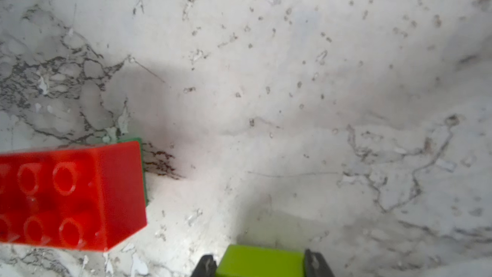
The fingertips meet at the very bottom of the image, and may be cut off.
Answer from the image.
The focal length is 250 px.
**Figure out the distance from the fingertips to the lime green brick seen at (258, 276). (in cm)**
1.8 centimeters

